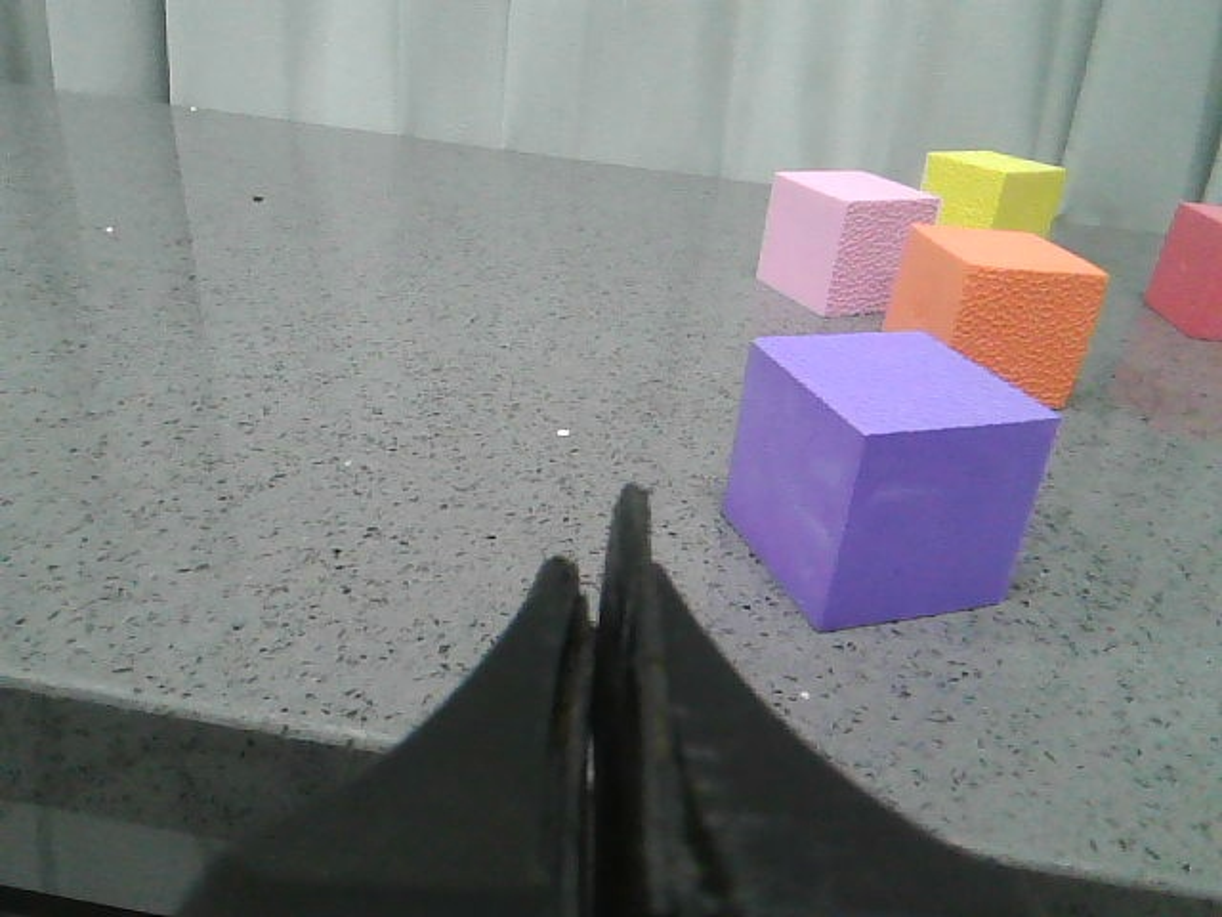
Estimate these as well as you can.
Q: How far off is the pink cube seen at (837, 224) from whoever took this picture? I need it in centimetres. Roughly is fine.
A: 46 centimetres
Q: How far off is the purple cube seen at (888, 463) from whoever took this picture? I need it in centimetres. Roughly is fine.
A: 23 centimetres
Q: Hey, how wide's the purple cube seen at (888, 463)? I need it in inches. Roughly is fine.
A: 3 inches
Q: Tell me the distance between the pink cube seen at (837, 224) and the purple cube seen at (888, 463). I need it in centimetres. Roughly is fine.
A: 26 centimetres
